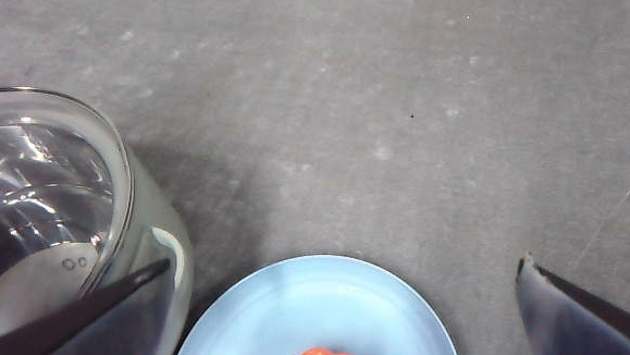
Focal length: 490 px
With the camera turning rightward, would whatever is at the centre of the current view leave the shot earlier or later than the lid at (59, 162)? later
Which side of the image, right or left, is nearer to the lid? left
